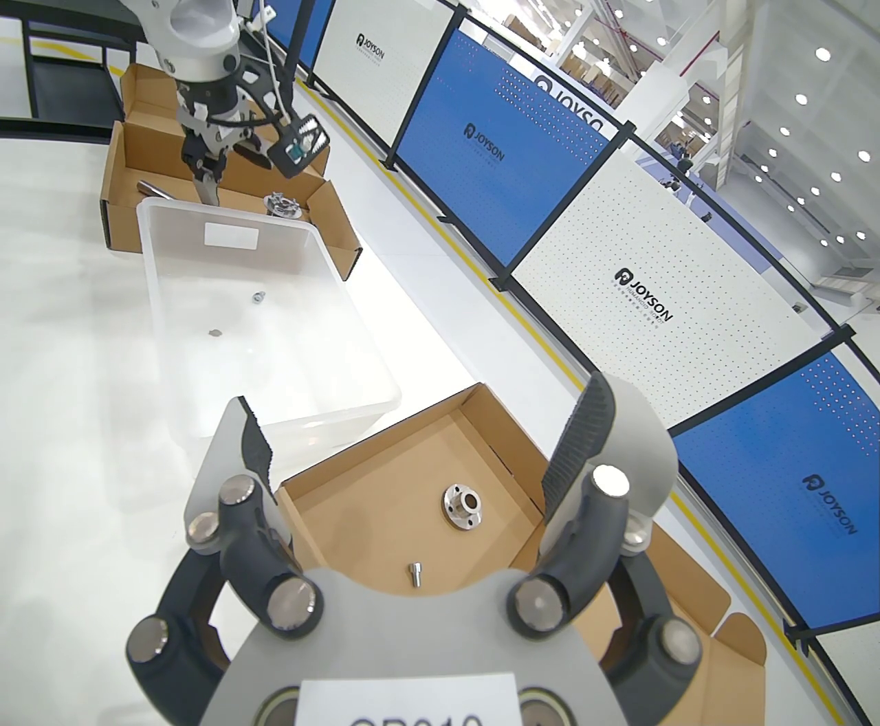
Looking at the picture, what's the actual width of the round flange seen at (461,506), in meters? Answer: 0.045
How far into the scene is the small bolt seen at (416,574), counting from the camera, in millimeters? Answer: 311
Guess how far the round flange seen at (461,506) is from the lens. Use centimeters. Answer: 37.4
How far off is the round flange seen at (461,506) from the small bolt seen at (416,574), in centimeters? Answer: 8.7
